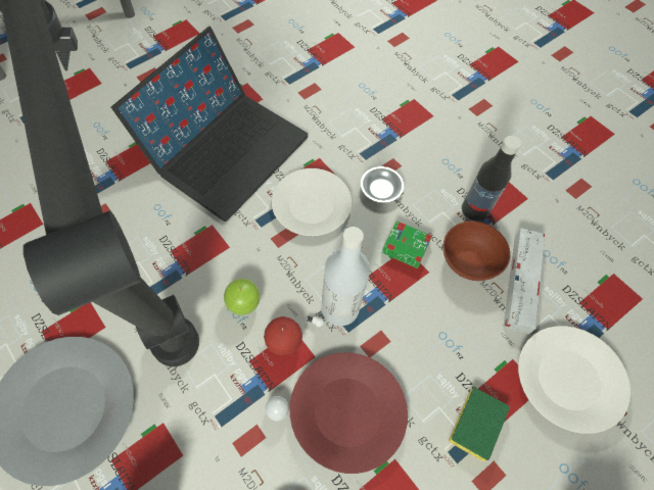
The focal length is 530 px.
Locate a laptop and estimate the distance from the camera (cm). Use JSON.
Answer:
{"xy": [206, 128], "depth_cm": 124.6}

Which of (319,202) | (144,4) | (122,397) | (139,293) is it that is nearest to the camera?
(139,293)

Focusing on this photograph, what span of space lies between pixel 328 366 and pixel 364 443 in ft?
0.481

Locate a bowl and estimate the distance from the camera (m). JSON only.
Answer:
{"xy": [476, 250], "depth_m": 1.138}

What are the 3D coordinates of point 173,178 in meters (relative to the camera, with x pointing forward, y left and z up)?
(1.181, 0.348, 0.152)

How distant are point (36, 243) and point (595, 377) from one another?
97.9 cm

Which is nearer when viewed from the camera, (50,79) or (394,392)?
(50,79)

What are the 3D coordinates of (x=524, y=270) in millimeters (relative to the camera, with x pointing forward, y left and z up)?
(1086, -389, -49)

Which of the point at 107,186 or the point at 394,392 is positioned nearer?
the point at 394,392

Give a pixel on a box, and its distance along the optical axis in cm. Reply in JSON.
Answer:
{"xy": [407, 244], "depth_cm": 111.1}

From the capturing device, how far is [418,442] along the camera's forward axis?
3.143 ft

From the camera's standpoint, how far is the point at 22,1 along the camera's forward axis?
2.262ft

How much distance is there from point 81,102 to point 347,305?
86.7 centimetres

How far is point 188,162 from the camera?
3.941 ft

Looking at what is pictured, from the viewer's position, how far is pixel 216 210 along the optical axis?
1146 millimetres

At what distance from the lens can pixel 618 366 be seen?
1022 mm

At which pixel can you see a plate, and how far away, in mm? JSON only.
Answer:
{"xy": [59, 411], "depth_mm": 943}

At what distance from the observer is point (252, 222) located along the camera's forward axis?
1151mm

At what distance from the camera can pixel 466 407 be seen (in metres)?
0.964

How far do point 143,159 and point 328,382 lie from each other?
66.5 cm

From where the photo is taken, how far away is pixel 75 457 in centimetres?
90.3
